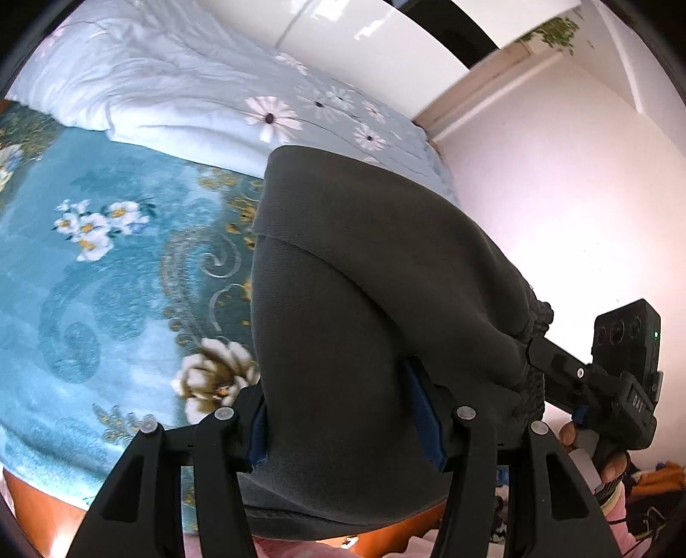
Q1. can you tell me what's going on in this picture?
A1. a black gripper is holding a folded dark grey piece of fabric above a bed with blue floral bedding, while another black gripper device held by a hand is at the fabric's right side.

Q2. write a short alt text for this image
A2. dark grey folded fabric held by black grippers over a blue flowered bed.

Q3. Order point <159, 145> and the dark grey folded garment near <365, 266> by distance to the camera: which is closest?
A3. The dark grey folded garment near <365, 266>

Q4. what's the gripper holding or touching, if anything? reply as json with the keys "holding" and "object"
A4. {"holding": true, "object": "dark grey folded cloth item"}

